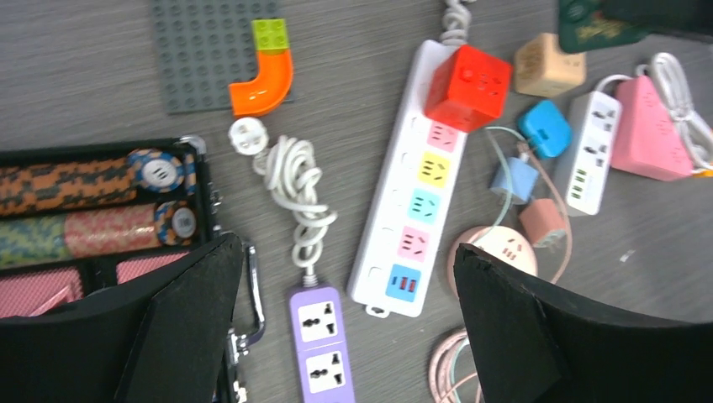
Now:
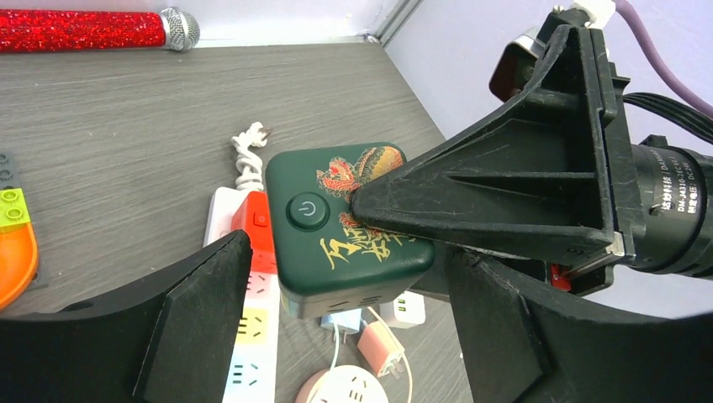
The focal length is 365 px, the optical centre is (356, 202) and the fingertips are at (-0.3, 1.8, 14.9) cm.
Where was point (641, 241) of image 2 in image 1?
out of view
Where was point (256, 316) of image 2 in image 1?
[441, 164]
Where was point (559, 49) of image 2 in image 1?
out of view
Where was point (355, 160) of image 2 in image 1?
out of view
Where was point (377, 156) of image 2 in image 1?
out of view
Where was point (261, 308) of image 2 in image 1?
[445, 158]
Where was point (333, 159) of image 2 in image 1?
out of view
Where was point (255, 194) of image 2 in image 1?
[464, 48]
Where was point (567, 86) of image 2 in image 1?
out of view
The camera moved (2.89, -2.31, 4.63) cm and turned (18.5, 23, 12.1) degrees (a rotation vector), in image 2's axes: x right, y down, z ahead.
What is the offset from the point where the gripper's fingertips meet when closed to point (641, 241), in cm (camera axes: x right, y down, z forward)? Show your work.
Match in image 1: out of view, so can't triangulate
Depth ≈ 14.7 cm
Right of the camera = (x − centre x) × depth ÷ focal length = (641 − 356) × 14.7 ÷ 365 = 11.5 cm
Down from the camera = (y − centre y) × depth ÷ focal length = (241 − 202) × 14.7 ÷ 365 = 1.6 cm
From the fingertips = (right, down, depth) − fingertips = (11.5, 1.6, 14.7) − (-0.3, 1.8, 14.9) = (11.8, -0.2, -0.2) cm
If I closed now, would that point be between the fingertips? no
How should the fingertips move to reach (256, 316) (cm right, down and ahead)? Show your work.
Match in image 1: (441, 164)
Lens distortion: small
With the camera's turn undone = (441, 164) rotated by (-18.5, -23, -12.1) degrees = (295, 282)
Parallax in x = 295 − 256 = 39 px
Pixels from centre = 295 − 356 = -61 px
Depth = (focal length × move right − pixels from centre × move ahead) ÷ parallax = (365 × 2.89 − (-61) × 4.63) ÷ 39 = (1054.85 − (-282.43)) ÷ 39 = 1337.28 ÷ 39 = 34.3 cm
Right of the camera ≈ -9.5 cm
Down from the camera ≈ 10.9 cm
From the fingertips = (right, down, depth) − fingertips = (-9.5, 10.9, 34.3) − (-0.3, 1.8, 14.9) = (-9.2, 9.1, 19.4) cm
If I closed now, would that point be between the fingertips? no
